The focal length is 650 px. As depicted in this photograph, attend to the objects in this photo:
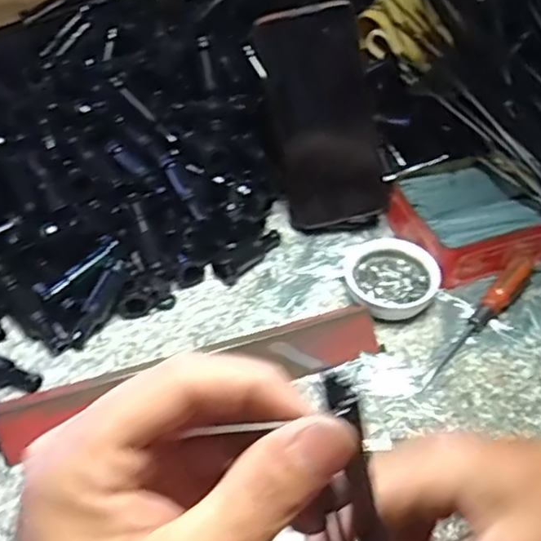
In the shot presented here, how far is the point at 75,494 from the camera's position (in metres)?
0.16

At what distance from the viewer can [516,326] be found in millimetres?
505

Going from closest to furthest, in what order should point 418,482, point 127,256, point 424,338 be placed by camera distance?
point 418,482, point 424,338, point 127,256

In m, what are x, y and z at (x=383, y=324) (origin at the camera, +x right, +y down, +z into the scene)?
(0.089, 0.043, 0.504)

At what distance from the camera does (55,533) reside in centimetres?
15.7

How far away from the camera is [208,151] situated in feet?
1.80

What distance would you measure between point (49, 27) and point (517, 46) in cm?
44.7

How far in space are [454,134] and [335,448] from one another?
0.48 m

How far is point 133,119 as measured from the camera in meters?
0.57

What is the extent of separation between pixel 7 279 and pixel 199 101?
8.57 inches

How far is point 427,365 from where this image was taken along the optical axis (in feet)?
1.56

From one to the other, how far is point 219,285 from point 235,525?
37.9cm

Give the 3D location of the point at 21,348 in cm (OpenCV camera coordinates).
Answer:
(-17.9, 5.8, 48.9)

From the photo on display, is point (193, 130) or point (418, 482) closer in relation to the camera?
point (418, 482)

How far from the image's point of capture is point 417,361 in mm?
480

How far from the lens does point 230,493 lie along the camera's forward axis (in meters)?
0.16

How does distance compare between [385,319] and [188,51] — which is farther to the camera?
[188,51]

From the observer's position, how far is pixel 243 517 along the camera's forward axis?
0.16m

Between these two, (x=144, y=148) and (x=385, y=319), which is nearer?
(x=385, y=319)

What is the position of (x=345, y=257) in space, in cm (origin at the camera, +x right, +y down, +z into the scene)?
(6.5, -1.0, 55.2)

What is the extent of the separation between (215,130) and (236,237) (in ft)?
0.31

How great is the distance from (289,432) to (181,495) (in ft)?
0.17

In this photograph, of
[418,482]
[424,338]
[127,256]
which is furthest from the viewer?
[127,256]
